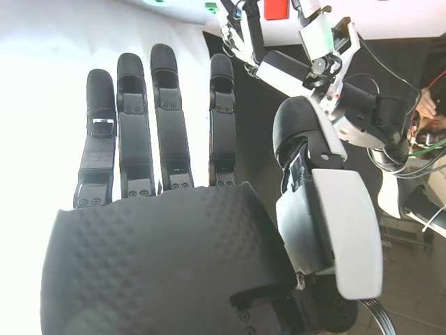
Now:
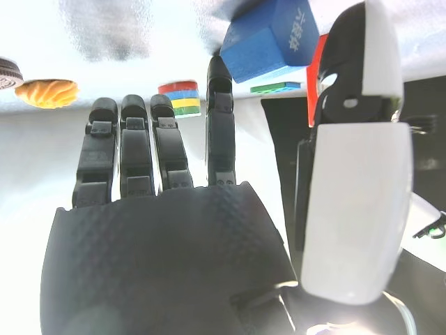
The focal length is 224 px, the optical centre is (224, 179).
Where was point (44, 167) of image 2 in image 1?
[10, 22]
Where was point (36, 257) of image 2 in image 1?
[2, 116]
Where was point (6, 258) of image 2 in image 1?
out of view
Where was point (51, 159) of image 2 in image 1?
[19, 16]
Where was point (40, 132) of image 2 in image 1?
out of view
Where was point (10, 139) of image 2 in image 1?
out of view
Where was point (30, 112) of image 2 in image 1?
out of view
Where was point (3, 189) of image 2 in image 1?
out of view
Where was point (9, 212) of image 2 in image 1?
out of view
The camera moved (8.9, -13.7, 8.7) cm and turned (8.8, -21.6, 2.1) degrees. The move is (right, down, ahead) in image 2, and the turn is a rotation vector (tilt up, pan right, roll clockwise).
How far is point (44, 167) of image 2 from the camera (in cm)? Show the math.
Match in image 1: (10, 22)
Lens distortion: too large to triangulate
Depth ≈ 31.0 cm
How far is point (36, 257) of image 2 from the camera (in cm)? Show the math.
Match in image 1: (2, 116)
Lens distortion: too large to triangulate
Depth ≈ 30.3 cm
